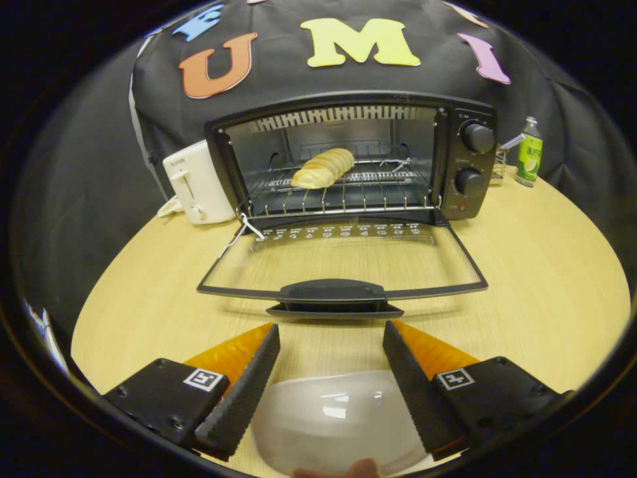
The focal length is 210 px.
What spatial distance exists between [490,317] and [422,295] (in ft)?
0.30

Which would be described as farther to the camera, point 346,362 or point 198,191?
point 198,191

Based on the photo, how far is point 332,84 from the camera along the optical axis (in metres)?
0.44

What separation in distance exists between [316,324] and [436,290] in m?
0.10

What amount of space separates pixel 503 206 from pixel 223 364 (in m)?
0.43

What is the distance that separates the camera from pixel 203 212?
320 mm

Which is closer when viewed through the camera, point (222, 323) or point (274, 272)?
point (222, 323)

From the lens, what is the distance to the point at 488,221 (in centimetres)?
23.4

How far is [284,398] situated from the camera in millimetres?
113

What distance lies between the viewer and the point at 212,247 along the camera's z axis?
0.953 feet

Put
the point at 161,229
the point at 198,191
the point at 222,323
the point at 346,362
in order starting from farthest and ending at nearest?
1. the point at 161,229
2. the point at 198,191
3. the point at 222,323
4. the point at 346,362

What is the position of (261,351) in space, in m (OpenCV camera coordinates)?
(-0.034, 0.072, 0.101)

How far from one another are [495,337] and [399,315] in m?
0.10

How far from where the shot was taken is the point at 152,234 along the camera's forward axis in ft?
1.25

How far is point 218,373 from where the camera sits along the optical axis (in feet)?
0.24

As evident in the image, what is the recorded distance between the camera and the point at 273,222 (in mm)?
264

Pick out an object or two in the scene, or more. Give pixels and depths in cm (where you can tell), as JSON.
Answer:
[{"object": "wooden bench", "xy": [539, 266]}, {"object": "empty white plate", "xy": [334, 418]}, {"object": "toaster oven door", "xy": [340, 266], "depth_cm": 21.9}, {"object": "green bottle", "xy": [529, 152]}, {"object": "pale ridged bread roll", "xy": [323, 168], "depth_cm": 22.7}, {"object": "white toaster", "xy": [194, 182], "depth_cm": 28.3}]

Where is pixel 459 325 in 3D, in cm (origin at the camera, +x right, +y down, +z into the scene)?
(11.9, 8.5, 13.7)
